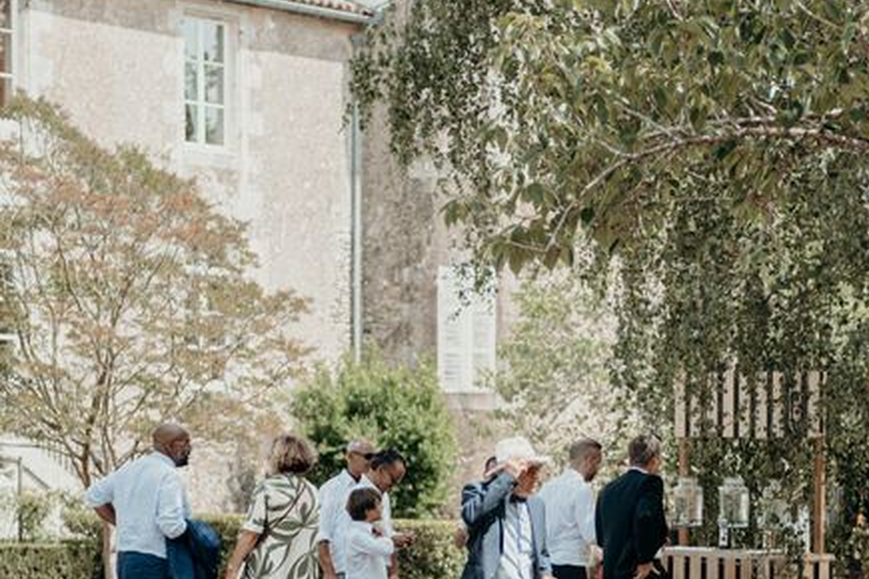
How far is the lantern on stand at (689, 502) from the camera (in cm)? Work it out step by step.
Edge pixels: (688, 476), (686, 528)
Physical size ≈ 34.9 cm
Size in pixels = √((688 - 686)² + (528 - 476)²) = 52 px
Focal length ≈ 2180 px
Depth = focal length · physical size / size in pixels = 2180 · 34.9 / 52 = 1463.1 cm
